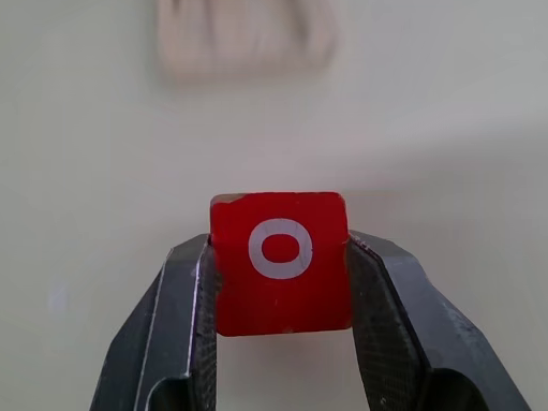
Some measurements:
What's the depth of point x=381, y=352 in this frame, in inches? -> 2.8 in
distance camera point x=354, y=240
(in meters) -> 0.094 m
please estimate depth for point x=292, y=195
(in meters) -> 0.098 m
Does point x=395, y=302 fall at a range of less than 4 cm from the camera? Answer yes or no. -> No
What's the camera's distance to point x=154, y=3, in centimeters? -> 16.9 cm
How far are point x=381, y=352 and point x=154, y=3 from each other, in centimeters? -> 15.8 cm
